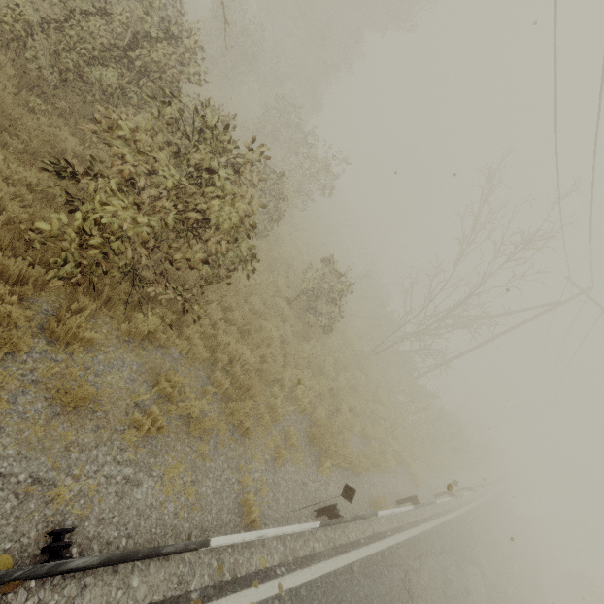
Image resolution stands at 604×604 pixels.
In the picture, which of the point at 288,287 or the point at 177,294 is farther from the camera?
the point at 288,287

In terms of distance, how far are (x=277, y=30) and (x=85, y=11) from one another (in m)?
34.5

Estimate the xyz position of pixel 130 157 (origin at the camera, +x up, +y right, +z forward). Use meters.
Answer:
(1.85, -2.20, 4.00)

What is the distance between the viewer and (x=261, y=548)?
16.5ft

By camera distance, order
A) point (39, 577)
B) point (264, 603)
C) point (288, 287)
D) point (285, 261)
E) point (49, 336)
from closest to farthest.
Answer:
point (39, 577) < point (49, 336) < point (264, 603) < point (288, 287) < point (285, 261)

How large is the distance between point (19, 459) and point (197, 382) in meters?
2.74

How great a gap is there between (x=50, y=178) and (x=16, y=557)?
567 cm

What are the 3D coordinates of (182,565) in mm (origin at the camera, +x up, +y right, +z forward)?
(-3343, -1518, 3914)

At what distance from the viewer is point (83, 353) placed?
428cm

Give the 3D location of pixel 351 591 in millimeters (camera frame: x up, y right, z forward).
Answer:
(-5623, 955, 5994)

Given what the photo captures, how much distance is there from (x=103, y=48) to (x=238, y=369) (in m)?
6.69

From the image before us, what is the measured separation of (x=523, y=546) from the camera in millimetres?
26244

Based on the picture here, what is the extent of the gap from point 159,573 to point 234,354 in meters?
3.78

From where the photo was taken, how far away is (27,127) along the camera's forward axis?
5285 millimetres

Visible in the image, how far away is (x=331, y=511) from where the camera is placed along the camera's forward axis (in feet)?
20.9

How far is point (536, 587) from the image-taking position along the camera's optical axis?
21.7 meters

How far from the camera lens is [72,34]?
5.43 metres

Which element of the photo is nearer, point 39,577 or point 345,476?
point 39,577

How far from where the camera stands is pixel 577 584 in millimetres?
31653

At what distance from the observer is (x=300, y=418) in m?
8.04

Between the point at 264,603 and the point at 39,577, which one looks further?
the point at 264,603

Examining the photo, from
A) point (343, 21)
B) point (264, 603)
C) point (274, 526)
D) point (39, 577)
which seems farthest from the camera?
point (343, 21)
